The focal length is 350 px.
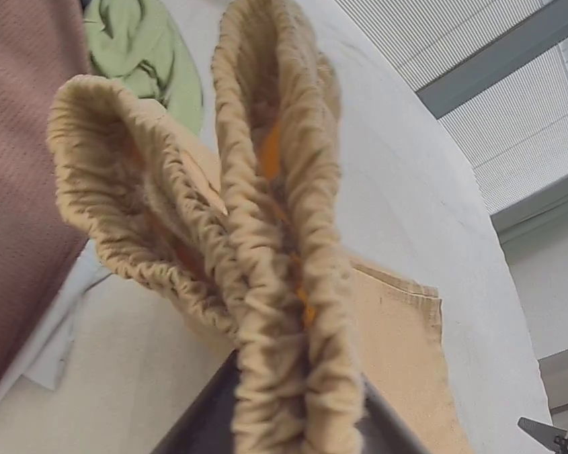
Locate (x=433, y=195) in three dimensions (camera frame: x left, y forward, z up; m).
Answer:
(-0.327, 0.723, 0.064)

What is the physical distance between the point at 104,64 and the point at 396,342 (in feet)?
1.14

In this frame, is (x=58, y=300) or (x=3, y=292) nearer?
(x=3, y=292)

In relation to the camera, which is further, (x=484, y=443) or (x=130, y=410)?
(x=484, y=443)

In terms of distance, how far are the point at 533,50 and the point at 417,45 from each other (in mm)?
487

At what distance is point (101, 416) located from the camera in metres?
0.15

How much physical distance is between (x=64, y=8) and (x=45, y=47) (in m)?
0.03

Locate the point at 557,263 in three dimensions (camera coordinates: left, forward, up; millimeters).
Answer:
(-1530, 1664, -257)

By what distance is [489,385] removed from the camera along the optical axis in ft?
1.70

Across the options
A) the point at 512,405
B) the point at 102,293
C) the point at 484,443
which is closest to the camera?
the point at 102,293

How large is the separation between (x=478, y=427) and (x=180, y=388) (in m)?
0.46

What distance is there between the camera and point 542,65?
117.3 cm

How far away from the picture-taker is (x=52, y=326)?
0.450ft

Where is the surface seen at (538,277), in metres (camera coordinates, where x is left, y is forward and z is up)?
(-1.432, 1.723, -0.332)

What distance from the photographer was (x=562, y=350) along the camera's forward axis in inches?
60.59

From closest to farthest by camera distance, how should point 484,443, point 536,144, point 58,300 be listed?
point 58,300
point 484,443
point 536,144

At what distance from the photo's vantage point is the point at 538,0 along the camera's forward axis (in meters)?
1.02

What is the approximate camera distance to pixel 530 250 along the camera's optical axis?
70.14 inches

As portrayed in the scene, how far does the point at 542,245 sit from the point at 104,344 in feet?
7.33

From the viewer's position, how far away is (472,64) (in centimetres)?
125.6

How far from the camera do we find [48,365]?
0.441ft

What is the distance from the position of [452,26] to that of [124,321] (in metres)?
1.48
